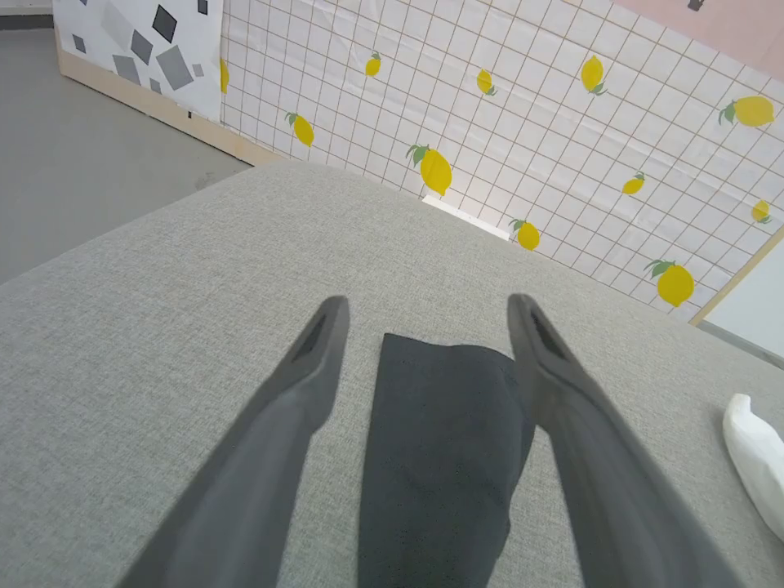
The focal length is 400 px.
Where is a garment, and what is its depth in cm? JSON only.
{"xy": [451, 425], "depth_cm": 21.5}
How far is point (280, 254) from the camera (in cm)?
29.9
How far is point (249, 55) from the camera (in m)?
0.926
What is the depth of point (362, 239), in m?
0.346
